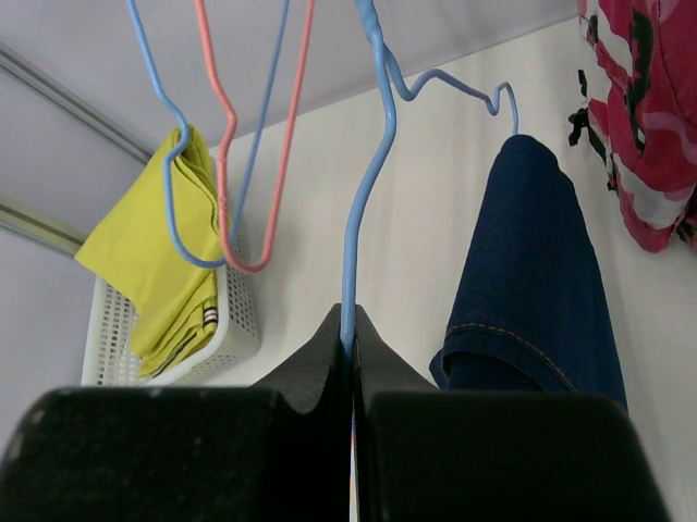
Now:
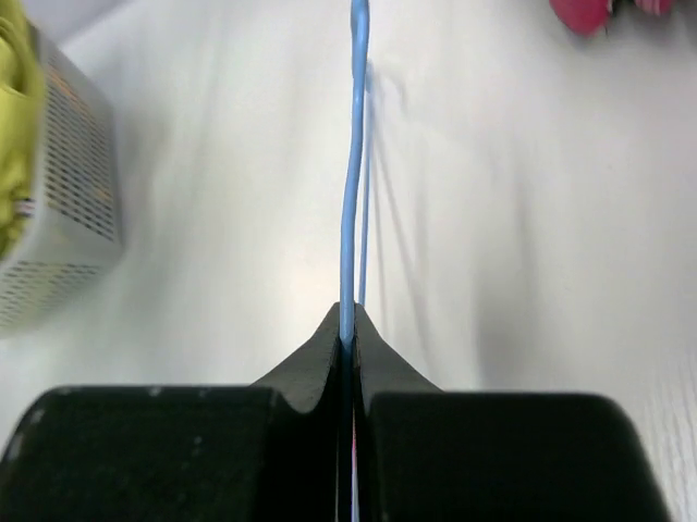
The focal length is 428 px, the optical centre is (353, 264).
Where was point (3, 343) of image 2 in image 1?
hidden
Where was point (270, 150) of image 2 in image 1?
[393, 282]
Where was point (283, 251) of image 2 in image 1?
hidden
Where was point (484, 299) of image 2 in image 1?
hidden
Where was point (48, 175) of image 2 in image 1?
[227, 289]
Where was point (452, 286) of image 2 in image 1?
hidden
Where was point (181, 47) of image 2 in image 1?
[309, 180]
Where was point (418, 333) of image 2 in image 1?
hidden
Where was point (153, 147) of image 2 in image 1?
[285, 259]
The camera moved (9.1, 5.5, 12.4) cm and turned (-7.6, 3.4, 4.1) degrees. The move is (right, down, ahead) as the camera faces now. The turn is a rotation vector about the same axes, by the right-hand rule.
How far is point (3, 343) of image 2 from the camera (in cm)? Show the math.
Same point in image 1: hidden, so can't triangulate
Depth by eye ≈ 53.0 cm
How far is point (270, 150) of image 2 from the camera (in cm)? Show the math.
Same point in image 1: (393, 282)
Lens distortion: small
With the camera's turn undone = (393, 282) rotated by (7.6, -3.4, -4.1) degrees = (367, 223)
Shift in x = 367 - 270 = 97 px
Pixels from centre = 367 - 353 = 14 px
Depth = (focal length * move right - pixels from centre * move ahead) / shift = (428 * 9.1 - 14 * 12.4) / 97 = (3894.8 - 173.6) / 97 = 3721.2 / 97 = 38.4 cm
